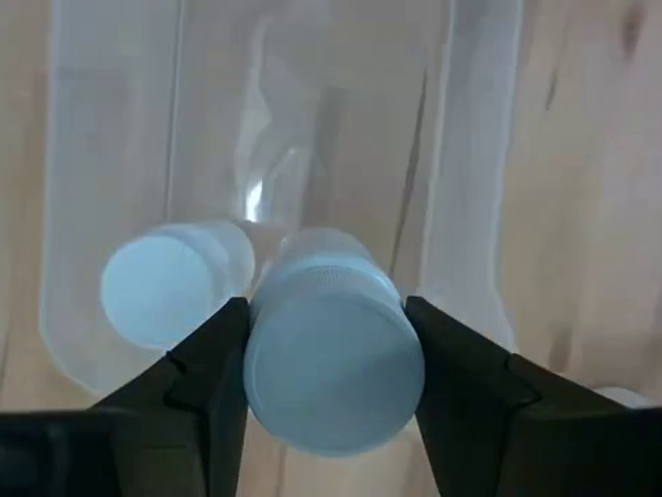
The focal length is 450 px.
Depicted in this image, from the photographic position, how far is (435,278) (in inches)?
8.21

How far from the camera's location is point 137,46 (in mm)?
194

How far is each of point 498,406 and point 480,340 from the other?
0.060 ft

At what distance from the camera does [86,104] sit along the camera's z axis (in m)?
0.195

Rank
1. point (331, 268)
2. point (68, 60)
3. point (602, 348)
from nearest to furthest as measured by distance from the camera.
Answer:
point (331, 268) < point (68, 60) < point (602, 348)

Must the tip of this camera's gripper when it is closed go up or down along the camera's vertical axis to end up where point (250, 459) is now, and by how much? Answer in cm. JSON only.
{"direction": "down", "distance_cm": 8.2}

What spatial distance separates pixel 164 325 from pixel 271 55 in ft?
0.426

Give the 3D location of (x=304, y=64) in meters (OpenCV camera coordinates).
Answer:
(-0.012, -0.082, 0.198)

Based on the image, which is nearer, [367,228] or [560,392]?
[560,392]

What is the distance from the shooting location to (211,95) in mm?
198

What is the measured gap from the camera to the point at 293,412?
90 mm

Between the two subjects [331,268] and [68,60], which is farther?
[68,60]

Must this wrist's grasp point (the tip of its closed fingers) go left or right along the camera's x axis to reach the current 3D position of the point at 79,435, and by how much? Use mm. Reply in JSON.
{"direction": "left", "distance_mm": 20}

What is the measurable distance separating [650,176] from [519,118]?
0.208 feet

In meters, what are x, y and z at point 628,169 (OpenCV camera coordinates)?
(0.131, -0.035, 0.208)

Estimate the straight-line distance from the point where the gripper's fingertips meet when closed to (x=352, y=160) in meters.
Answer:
0.110

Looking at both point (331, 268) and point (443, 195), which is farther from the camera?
point (443, 195)

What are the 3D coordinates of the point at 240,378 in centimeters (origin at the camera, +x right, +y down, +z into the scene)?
(-1.8, 2.5, 8.5)

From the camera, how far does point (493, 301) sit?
0.211 meters

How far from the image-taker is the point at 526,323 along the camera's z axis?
0.212 meters

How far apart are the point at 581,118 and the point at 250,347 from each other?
0.189m

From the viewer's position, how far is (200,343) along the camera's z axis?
0.078 meters

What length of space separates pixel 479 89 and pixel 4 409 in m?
0.270

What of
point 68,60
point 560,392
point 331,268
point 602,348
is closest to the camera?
point 560,392

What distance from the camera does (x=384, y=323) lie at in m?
0.088

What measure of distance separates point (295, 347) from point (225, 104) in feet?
0.475

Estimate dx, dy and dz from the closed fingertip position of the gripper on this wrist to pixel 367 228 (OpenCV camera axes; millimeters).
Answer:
(15, -27, 96)
